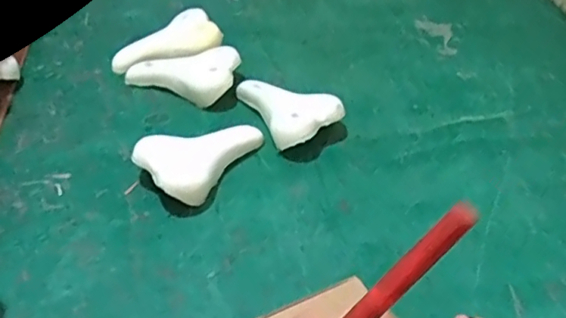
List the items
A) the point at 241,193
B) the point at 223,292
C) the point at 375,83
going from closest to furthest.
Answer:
the point at 223,292
the point at 241,193
the point at 375,83

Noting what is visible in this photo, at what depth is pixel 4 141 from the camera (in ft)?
3.58

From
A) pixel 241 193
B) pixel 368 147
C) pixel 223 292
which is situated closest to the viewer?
pixel 223 292

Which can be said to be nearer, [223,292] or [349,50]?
[223,292]

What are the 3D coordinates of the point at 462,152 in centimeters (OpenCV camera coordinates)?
(35.9, -1.3, 111.7)

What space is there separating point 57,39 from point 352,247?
2.881 feet

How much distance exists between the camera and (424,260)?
0.25 m

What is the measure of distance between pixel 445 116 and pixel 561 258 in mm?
385

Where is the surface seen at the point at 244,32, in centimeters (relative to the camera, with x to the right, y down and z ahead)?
(-9.5, -30.8, 136.2)

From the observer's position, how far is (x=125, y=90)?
123.9cm

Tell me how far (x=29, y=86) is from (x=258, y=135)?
1.715ft

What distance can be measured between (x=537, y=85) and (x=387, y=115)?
0.39 m

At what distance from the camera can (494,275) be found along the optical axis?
930 millimetres

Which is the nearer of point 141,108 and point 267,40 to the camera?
point 141,108

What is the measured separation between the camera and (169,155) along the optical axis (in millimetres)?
996

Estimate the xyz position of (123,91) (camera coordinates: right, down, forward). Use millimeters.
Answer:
(-352, -148, 1237)

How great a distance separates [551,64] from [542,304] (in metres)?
0.70

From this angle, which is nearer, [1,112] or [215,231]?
[215,231]

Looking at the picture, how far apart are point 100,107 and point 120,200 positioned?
290 mm

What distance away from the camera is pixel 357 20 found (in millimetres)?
1464

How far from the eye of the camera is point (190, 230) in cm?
96.1

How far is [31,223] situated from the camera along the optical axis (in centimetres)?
96.2

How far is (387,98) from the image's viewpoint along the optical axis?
4.117ft
